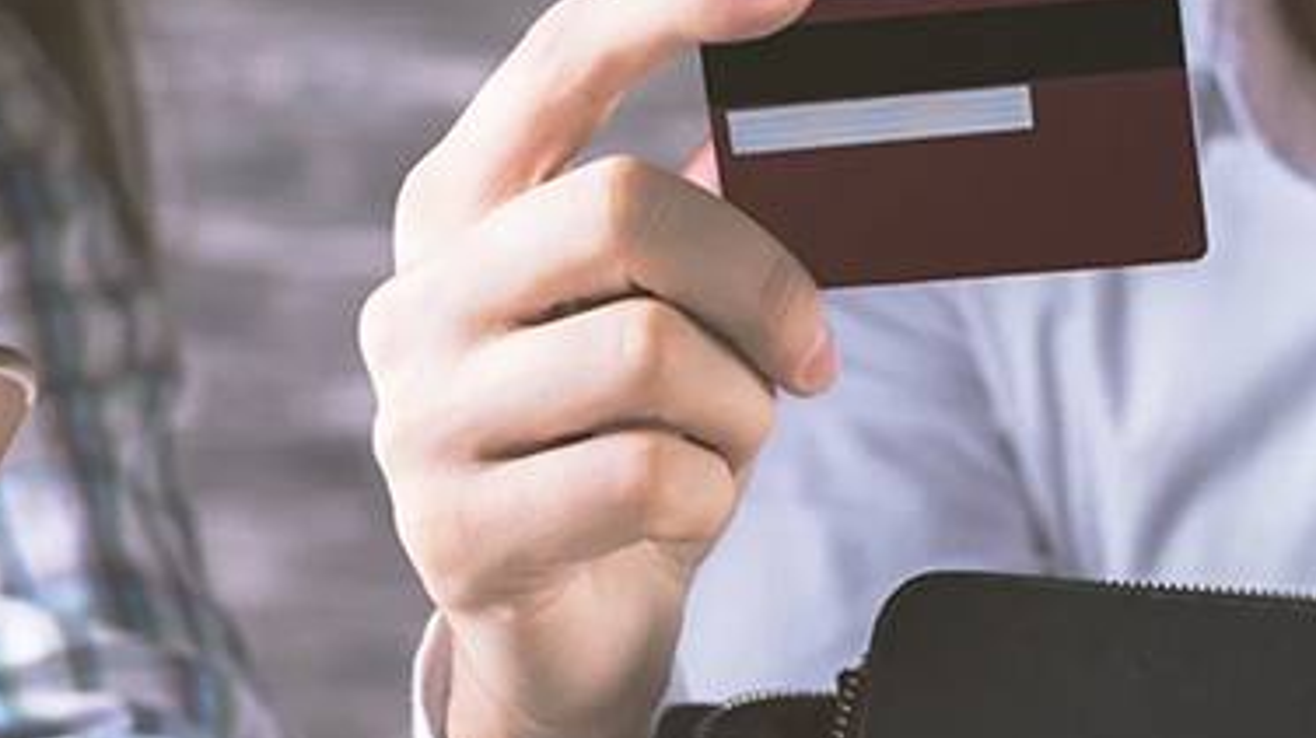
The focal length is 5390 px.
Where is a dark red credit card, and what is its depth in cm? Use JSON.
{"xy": [967, 131], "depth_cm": 95.3}
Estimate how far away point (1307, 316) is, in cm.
132.3
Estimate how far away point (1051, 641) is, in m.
0.93
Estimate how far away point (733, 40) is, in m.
0.94
